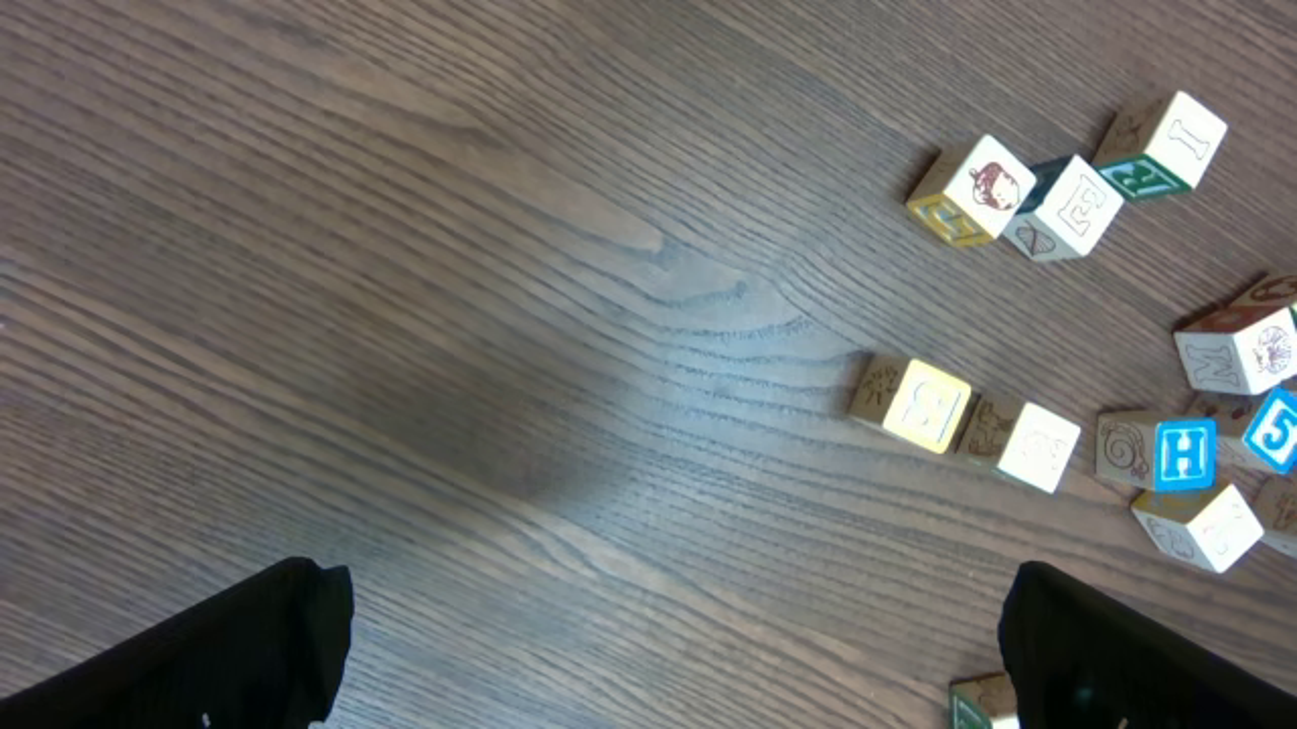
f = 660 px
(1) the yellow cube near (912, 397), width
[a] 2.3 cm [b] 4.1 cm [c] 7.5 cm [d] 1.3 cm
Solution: b
